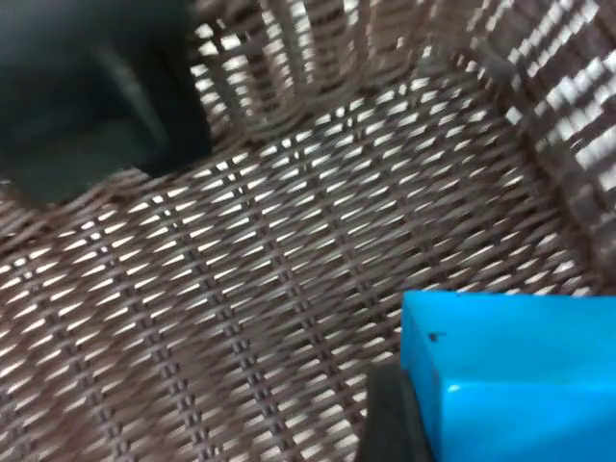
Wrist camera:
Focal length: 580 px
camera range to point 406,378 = 10.8 cm
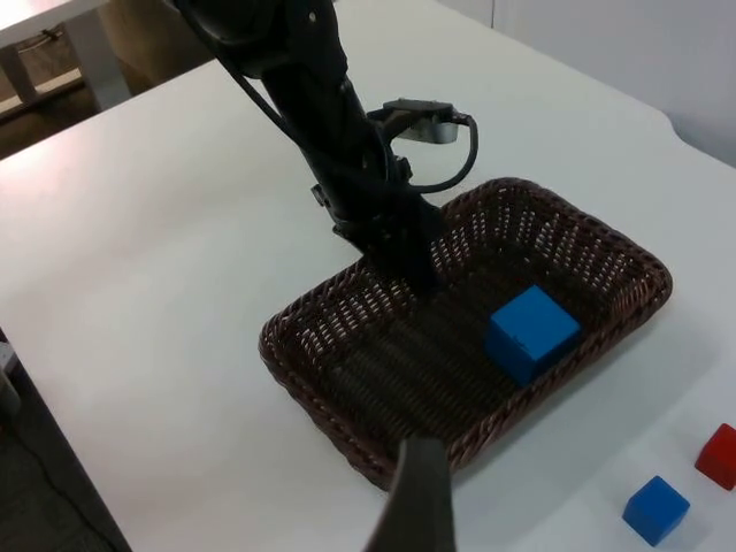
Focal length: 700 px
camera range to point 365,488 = 52.5 cm
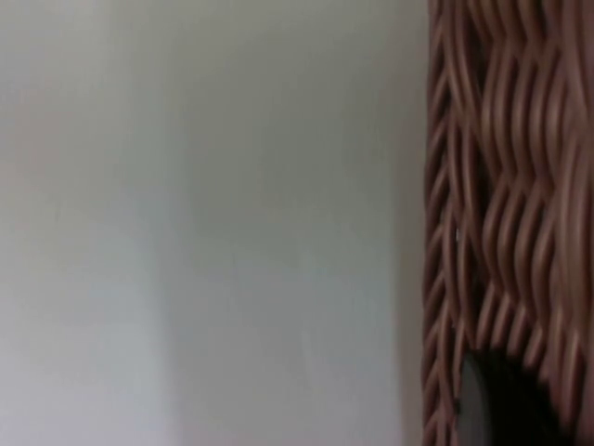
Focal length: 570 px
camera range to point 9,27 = 13.7 cm
